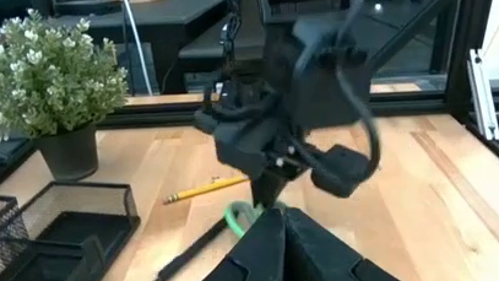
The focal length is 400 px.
Q1. The gripper tips — how far from the yellow pencil? Roughly is fine.
A1. Around 419 mm, I'd say.

